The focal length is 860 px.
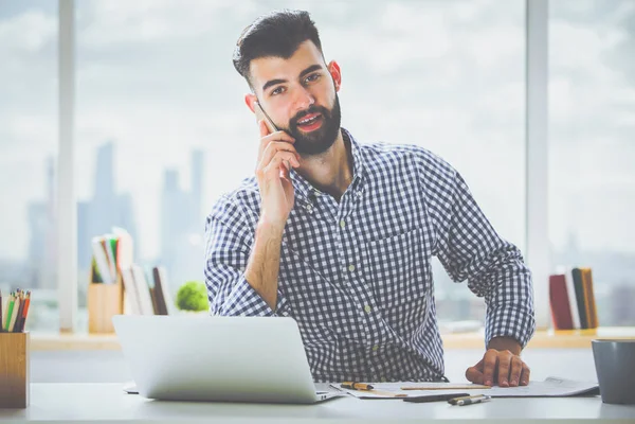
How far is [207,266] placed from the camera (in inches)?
82.4

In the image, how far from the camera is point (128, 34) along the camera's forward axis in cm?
385

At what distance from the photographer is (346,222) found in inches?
86.7

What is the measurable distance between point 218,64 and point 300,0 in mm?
463

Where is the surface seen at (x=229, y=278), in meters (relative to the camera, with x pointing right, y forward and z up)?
(-0.21, 2.04, -0.16)

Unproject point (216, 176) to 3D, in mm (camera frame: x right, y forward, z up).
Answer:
(-447, 3818, 157)

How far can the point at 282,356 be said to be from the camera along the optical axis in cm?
134

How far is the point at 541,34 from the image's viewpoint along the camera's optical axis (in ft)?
12.6

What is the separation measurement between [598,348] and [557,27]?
274 cm

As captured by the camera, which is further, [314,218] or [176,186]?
[176,186]

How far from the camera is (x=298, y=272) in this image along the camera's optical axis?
2.18 meters

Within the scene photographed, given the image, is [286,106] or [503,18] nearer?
[286,106]

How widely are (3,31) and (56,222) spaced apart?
2.90 feet

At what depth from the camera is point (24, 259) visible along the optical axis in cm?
381

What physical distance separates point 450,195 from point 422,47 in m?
1.74

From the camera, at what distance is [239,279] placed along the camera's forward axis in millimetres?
2002

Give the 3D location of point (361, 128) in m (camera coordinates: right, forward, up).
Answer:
(0.19, 3.80, 0.37)

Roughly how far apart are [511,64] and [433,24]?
395 mm

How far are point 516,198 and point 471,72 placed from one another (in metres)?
0.60

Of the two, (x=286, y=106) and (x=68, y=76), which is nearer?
(x=286, y=106)

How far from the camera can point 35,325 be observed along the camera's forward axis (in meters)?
3.80
